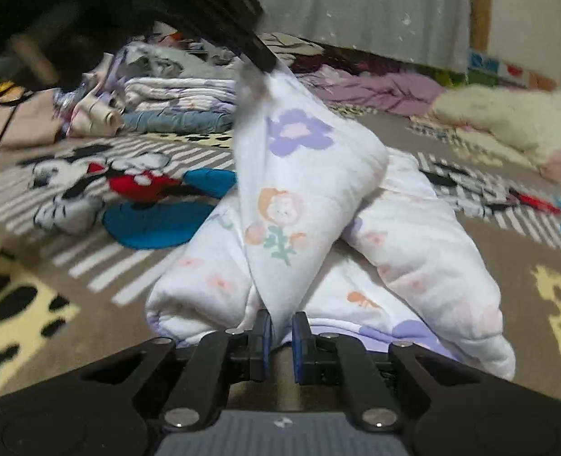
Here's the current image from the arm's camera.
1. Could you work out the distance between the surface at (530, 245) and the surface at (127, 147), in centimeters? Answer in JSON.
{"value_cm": 53.5}
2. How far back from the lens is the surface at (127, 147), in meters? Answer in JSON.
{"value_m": 0.445}
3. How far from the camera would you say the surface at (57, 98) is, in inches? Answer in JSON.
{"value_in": 19.9}
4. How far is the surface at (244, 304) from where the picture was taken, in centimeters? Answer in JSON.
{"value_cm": 14.8}
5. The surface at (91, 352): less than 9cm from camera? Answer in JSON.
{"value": false}
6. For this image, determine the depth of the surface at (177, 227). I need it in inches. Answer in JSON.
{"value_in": 9.9}
